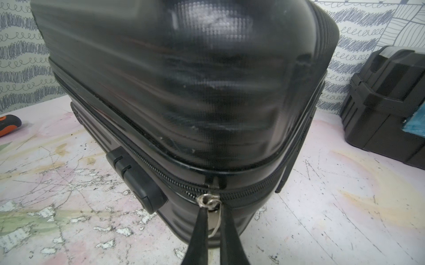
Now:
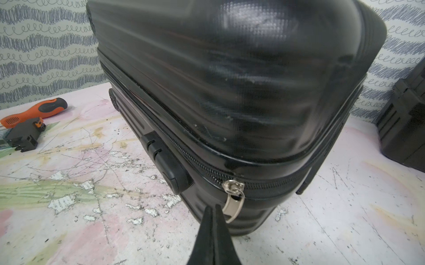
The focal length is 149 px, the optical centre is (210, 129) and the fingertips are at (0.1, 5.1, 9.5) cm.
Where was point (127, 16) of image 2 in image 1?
[74, 20]
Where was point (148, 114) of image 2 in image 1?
[111, 128]
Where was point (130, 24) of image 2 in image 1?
[79, 29]
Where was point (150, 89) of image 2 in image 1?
[110, 100]
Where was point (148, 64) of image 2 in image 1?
[103, 73]
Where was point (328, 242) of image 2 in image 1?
[304, 233]
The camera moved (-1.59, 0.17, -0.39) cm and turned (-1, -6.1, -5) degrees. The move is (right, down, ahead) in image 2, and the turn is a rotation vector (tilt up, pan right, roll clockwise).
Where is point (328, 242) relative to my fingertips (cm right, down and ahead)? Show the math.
Same point in image 1: (304, 233)
Lens distortion: small, but non-square pixels can throw off triangulation
Depth: about 18.4 cm
Right of the camera: about 14.6 cm
Down from the camera: about 13.0 cm
From the fingertips = (right, down, depth) - fingertips = (14.6, 13.0, 18.4) - (0.1, 5.1, 9.5) = (14.5, 7.9, 8.9) cm
Between the fingers? no
